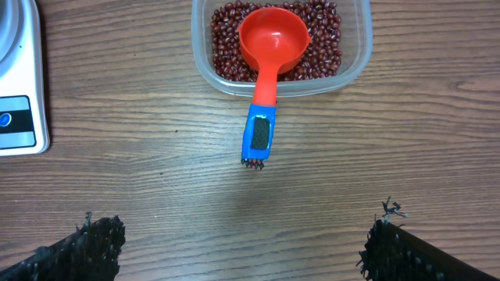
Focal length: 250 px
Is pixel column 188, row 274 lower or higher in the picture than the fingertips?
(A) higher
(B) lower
(B) lower
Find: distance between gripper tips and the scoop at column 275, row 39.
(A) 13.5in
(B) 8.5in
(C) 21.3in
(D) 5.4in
(B) 8.5in
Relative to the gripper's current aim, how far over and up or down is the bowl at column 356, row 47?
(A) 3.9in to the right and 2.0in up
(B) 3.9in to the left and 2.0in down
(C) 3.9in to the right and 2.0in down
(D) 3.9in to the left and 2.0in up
(A) 3.9in to the right and 2.0in up
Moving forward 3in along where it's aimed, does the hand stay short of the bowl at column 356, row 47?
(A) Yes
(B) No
(A) Yes
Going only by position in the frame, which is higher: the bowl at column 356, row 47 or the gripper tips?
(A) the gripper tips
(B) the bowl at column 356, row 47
(B) the bowl at column 356, row 47
